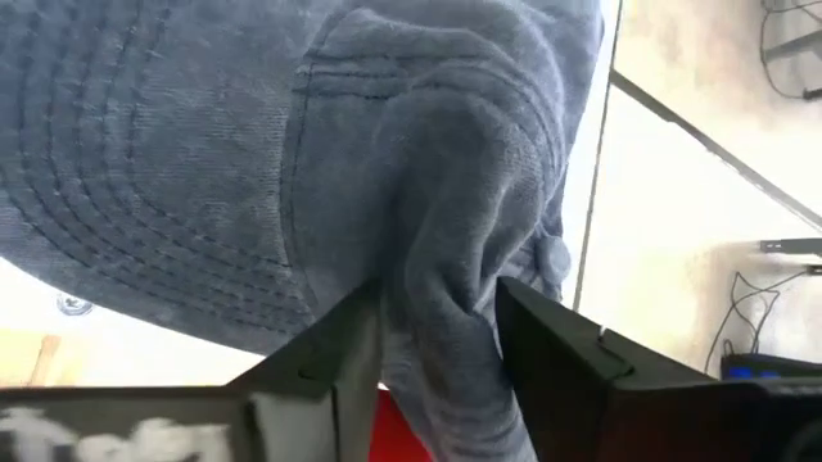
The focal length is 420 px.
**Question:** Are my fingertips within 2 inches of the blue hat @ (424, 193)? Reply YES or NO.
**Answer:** YES

